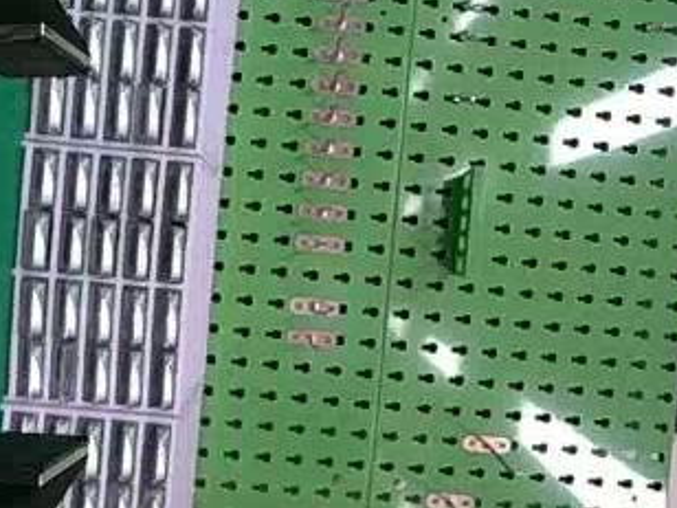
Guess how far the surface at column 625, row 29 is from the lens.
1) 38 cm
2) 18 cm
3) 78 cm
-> 3
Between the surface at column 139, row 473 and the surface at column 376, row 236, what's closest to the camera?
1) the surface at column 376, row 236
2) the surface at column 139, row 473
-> 2
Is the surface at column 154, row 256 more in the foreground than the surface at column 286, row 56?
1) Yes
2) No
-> 1
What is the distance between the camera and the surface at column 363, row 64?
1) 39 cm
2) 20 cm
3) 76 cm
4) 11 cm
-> 3
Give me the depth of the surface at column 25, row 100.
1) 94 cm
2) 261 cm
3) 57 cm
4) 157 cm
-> 3
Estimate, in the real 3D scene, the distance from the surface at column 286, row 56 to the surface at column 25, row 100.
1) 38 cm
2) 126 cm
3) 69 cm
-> 1
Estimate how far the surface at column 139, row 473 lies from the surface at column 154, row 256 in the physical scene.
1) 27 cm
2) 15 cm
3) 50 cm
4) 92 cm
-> 1
